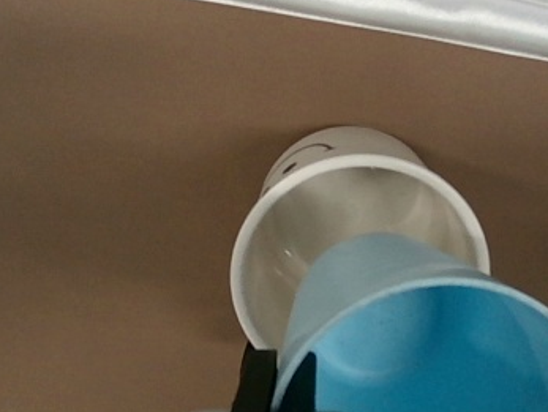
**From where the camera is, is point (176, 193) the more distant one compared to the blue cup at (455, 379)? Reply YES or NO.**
YES

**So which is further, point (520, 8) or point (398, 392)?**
point (520, 8)

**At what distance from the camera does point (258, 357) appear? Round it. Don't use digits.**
sixteen centimetres

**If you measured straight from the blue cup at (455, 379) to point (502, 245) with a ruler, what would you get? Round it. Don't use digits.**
thirteen centimetres

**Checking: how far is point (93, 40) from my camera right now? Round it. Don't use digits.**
twenty-nine centimetres

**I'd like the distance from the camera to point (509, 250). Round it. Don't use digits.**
thirty centimetres

